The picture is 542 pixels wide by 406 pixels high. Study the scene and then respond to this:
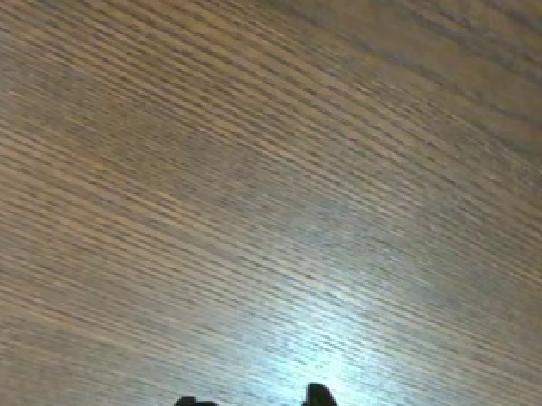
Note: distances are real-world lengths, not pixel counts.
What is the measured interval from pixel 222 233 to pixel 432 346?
3.15 inches

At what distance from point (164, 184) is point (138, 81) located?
0.027 m

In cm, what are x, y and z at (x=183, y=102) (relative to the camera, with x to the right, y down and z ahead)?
(-2.1, -2.4, 13.5)

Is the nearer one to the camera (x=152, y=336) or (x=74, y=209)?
(x=74, y=209)

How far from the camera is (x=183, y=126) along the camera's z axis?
137 millimetres

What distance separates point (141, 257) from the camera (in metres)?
0.150

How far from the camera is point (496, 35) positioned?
140mm

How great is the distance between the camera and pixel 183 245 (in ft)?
0.494

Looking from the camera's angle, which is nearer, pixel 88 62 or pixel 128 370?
pixel 88 62

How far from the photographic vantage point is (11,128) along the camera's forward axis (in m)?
0.130

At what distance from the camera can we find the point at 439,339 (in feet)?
0.587

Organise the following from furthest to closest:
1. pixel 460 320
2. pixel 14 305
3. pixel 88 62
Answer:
pixel 460 320, pixel 14 305, pixel 88 62

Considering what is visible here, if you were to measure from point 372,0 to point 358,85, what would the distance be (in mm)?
19

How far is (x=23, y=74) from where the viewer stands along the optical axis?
0.413ft

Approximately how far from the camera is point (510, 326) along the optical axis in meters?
0.181

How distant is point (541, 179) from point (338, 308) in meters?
0.067

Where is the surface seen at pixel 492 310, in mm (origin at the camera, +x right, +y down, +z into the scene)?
(69, 34, 177)

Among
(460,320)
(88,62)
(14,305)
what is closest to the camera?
(88,62)

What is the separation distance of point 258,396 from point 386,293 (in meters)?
0.053

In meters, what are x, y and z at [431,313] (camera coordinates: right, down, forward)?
(0.049, 0.034, 0.174)

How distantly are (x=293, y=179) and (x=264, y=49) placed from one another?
3.4 centimetres

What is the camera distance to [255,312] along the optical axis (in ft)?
0.537
